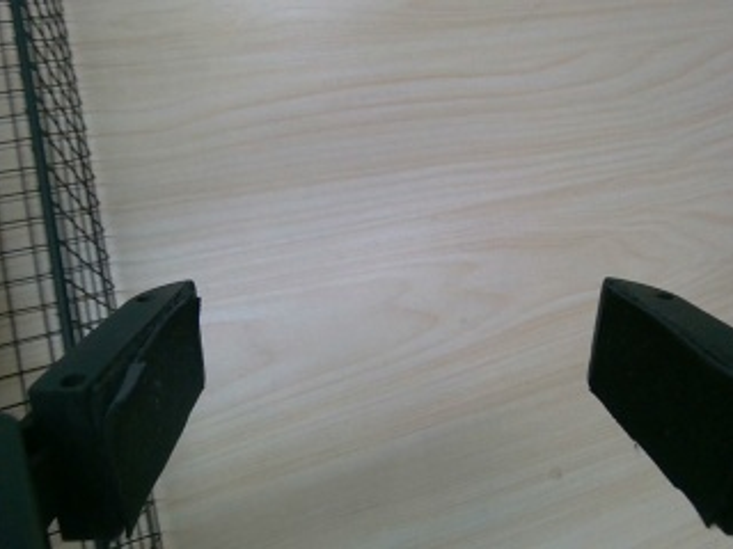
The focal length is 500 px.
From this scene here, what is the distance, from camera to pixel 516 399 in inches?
9.69

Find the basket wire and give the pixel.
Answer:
[58, 218]

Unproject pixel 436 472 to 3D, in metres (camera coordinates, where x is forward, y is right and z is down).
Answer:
(0.228, 0.032, 0.091)

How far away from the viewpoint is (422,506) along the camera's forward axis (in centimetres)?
22.3

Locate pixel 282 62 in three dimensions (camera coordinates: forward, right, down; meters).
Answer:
(0.264, -0.045, -0.113)

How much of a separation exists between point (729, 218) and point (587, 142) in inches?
3.91

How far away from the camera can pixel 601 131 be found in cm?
30.0

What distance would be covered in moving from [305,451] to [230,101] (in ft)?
0.575

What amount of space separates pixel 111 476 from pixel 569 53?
0.336 metres

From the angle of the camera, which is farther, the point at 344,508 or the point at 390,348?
the point at 390,348

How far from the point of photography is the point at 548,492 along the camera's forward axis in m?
0.238

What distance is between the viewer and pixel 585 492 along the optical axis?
242 millimetres

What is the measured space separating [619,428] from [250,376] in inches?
7.29

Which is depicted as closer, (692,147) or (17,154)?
(17,154)

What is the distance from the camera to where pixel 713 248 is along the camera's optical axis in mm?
297

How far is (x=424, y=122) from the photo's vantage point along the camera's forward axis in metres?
0.274

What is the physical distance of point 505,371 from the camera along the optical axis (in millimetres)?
248
